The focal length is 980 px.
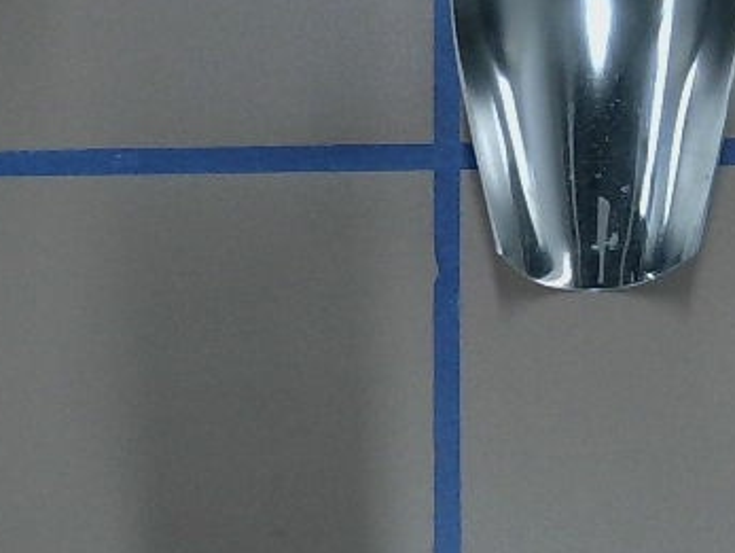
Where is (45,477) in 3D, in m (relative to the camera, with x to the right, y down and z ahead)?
(-0.119, 0.075, 0.375)

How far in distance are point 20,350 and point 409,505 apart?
0.16 meters

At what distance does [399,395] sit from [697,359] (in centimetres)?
10.8

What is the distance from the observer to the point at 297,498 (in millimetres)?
361

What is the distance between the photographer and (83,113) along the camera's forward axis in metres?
0.38

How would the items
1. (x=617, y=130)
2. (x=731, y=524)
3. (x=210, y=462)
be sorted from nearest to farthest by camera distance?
(x=617, y=130)
(x=731, y=524)
(x=210, y=462)

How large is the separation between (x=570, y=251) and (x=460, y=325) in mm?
51

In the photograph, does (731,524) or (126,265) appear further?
(126,265)

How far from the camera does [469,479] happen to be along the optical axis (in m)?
0.35

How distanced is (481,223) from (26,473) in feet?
0.63

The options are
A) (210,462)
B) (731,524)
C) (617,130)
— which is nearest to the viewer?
(617,130)

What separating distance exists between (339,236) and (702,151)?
0.13 meters

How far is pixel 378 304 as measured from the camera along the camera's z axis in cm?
36.0

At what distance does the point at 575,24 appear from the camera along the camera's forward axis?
1.017 ft

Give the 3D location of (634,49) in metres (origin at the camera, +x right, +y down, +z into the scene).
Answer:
(0.085, -0.073, 0.308)

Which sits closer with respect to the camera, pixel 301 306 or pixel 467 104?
pixel 467 104

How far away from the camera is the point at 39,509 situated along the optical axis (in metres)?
0.38

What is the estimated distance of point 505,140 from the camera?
12.87 inches

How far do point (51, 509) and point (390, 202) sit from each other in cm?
17.0

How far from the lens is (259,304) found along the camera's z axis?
36.6 centimetres

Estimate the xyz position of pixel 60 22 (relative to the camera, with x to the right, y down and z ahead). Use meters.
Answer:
(-0.115, -0.096, 0.379)

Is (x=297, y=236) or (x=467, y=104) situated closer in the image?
(x=467, y=104)

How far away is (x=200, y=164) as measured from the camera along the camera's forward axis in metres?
0.37
